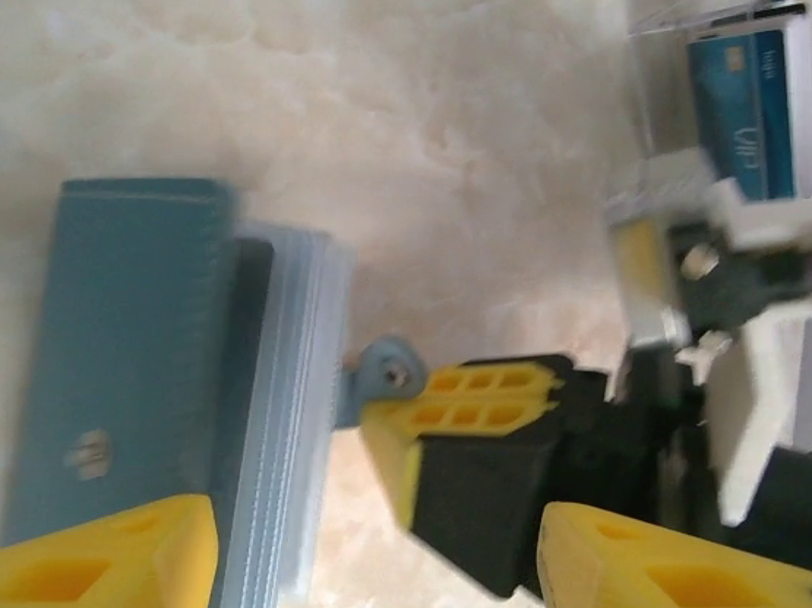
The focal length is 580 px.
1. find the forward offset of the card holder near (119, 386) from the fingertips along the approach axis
37 millimetres.
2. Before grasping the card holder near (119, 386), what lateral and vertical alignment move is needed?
Left by 57 millimetres and up by 3 millimetres.
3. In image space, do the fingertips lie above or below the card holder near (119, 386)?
Below.
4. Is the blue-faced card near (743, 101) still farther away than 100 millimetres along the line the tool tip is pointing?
Yes.
